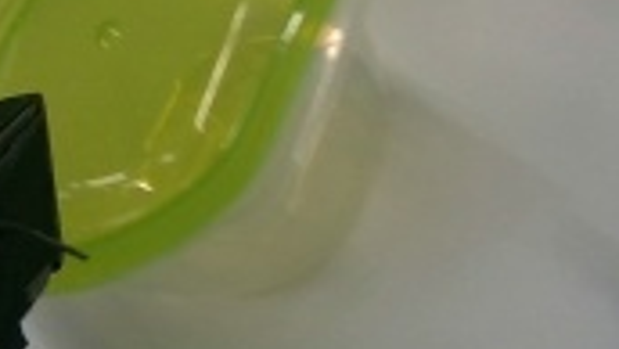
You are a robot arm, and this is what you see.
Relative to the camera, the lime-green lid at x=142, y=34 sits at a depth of 6 inches.
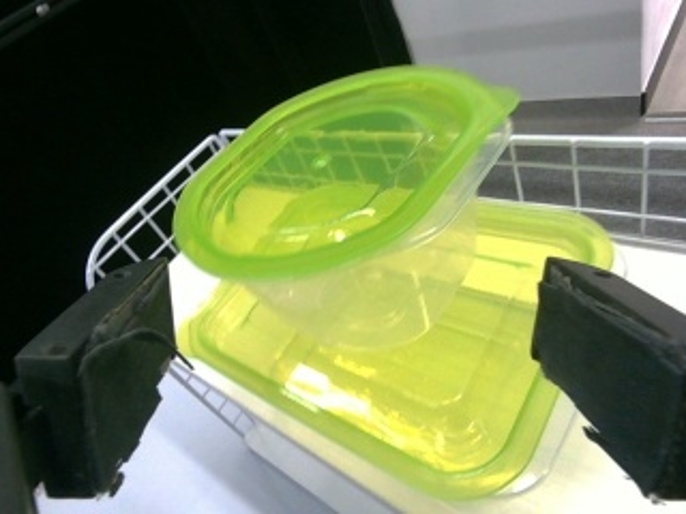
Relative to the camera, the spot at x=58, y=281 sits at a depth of 43 inches.
